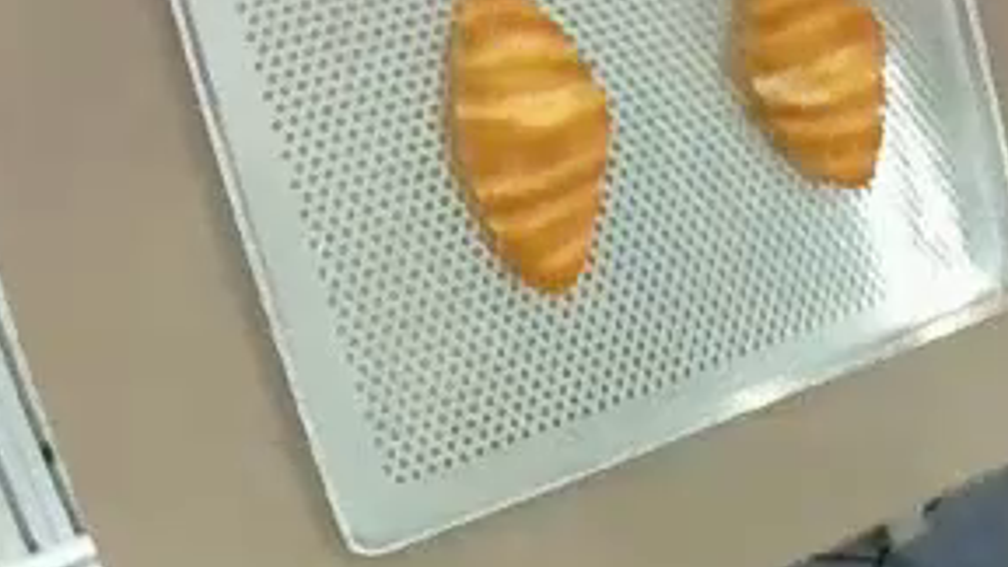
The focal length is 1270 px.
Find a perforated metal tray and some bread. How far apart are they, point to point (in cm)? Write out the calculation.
Perforated metal tray: pixel (460, 393), depth ≈ 59.5 cm
Bread: pixel (530, 117), depth ≈ 54.7 cm
Offset in the image plane ≈ 13.0 cm
Depth offset = 59.5 - 54.7 = 4.8 cm
Total distance = sqrt(offset in the image plane^2 + depth offset^2) = sqrt(13.0^2 + 4.8^2) = 13.9 cm
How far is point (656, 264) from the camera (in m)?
0.63
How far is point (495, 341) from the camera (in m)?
0.60
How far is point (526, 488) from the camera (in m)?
0.61
